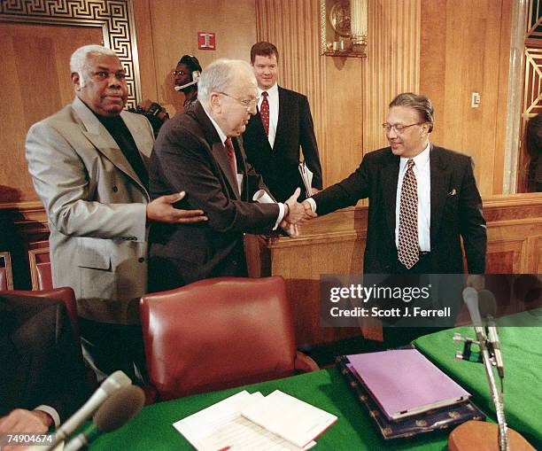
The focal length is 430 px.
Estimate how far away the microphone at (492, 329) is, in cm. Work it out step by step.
Edges: (490, 291), (500, 379)
Physical size parallel to the image plane ~ 17.5 cm
Apparent size = sqrt((500 - 490)**2 + (379 - 291)**2) = 89 px
Depth = focal length * physical size / apparent size = 430 * 17.5 / 89 = 84.6 cm
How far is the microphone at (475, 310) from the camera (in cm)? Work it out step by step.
Edges: (469, 286), (479, 341)
Physical size parallel to the image plane ~ 10.9 cm
Apparent size = sqrt((479 - 469)**2 + (341 - 286)**2) = 56 px
Depth = focal length * physical size / apparent size = 430 * 10.9 / 56 = 83.7 cm
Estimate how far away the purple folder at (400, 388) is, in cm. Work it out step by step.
Edges: (346, 357), (469, 395)
Physical size parallel to the image plane ~ 30.7 cm
Apparent size = sqrt((469 - 346)**2 + (395 - 357)**2) = 129 px
Depth = focal length * physical size / apparent size = 430 * 30.7 / 129 = 102.3 cm
